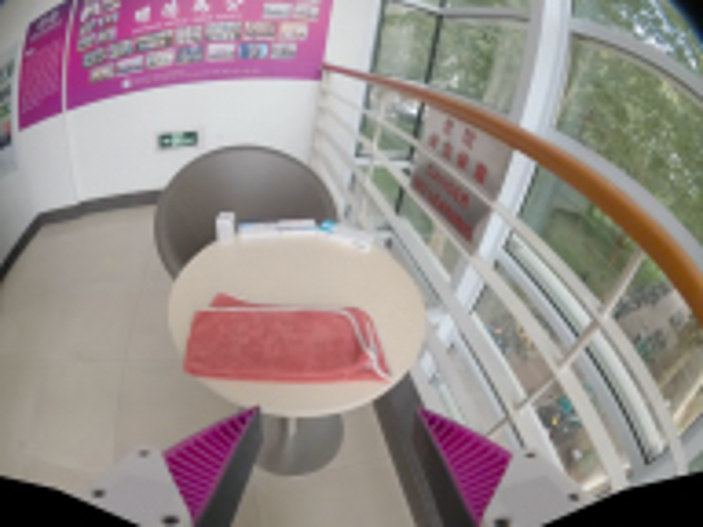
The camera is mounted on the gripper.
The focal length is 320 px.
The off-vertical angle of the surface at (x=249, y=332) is 83 degrees.
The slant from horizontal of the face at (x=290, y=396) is 0 degrees.
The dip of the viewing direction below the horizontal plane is 38 degrees.
